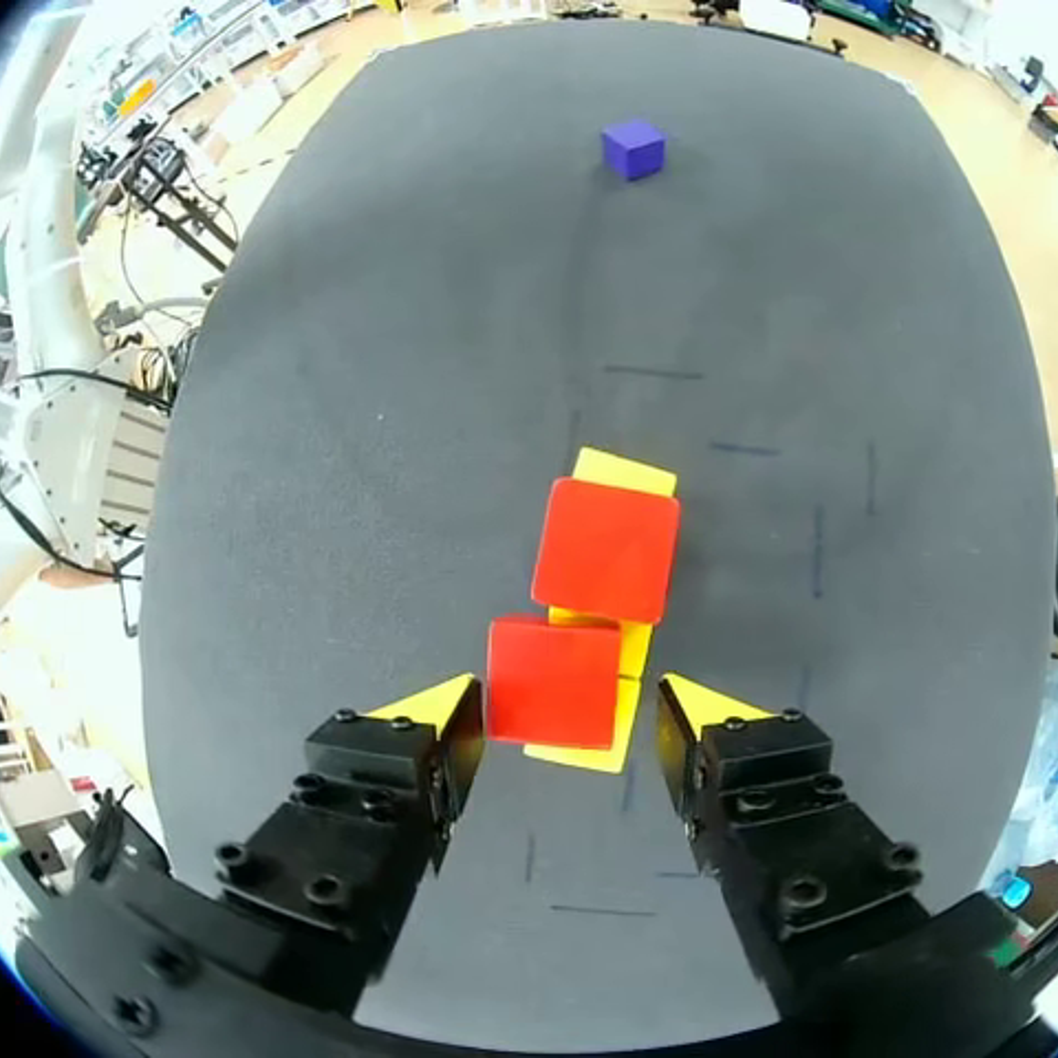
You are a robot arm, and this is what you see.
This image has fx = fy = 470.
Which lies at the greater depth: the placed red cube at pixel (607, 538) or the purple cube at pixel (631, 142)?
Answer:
purple cube
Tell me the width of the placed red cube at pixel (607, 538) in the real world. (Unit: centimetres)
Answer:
2.9
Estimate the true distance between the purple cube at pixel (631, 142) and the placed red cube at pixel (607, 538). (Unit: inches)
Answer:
10.8
